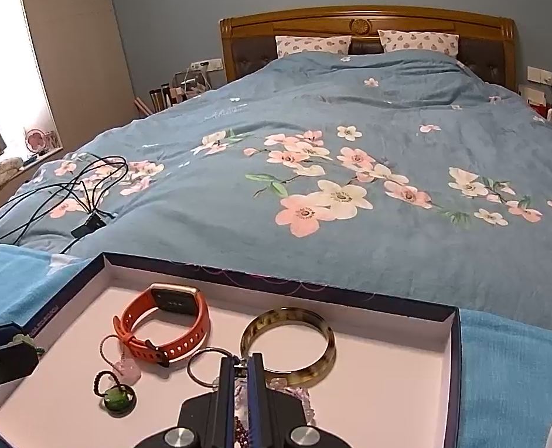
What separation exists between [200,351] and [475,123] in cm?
110.3

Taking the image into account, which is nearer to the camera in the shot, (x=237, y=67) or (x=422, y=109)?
(x=422, y=109)

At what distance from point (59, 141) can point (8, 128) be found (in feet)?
1.43

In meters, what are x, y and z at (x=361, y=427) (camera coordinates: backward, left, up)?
(-0.173, -0.050, -0.111)

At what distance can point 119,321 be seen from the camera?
0.804 ft

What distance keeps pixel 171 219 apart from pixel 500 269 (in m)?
0.47

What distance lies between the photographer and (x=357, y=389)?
196 millimetres

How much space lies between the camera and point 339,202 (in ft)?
1.69

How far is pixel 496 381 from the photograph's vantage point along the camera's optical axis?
18.1 centimetres

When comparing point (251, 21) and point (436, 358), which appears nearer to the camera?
point (436, 358)

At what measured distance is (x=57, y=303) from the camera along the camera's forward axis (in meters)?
0.26

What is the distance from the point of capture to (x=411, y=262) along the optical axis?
0.41 m

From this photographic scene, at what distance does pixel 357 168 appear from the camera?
68.0cm

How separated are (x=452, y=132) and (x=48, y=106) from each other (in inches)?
92.72

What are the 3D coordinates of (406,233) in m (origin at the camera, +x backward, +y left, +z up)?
(-0.453, -0.172, -0.009)

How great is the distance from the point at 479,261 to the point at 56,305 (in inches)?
18.27

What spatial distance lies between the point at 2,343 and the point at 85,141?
263.8cm

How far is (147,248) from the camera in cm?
49.3

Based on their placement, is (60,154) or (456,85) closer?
(456,85)

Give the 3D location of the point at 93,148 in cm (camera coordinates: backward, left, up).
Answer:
(-110.9, 61.4, 28.0)

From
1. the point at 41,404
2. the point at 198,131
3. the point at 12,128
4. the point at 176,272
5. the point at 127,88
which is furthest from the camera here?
the point at 127,88

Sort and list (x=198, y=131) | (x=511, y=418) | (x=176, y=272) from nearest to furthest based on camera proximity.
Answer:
(x=511, y=418) < (x=176, y=272) < (x=198, y=131)

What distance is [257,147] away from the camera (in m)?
0.70
